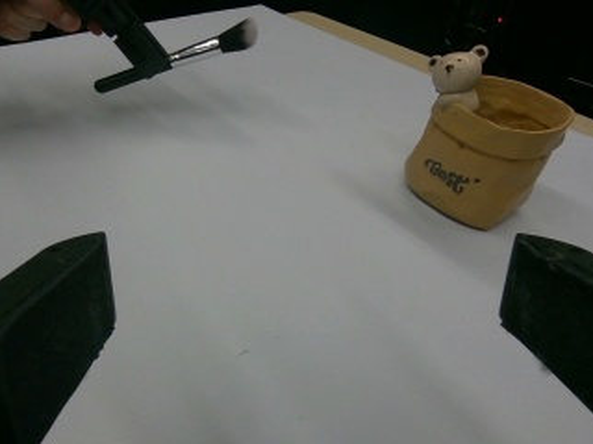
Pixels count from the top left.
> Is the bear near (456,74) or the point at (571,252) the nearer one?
The point at (571,252) is the nearer one.
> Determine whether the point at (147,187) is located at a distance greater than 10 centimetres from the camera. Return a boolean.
true
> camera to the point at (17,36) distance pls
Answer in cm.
Close to 31.5 centimetres.
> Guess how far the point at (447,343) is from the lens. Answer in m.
0.211 metres.
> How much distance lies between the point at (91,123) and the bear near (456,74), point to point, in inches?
Straight line: 12.3 inches.
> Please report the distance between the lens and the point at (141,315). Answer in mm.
Maybe 211 millimetres.
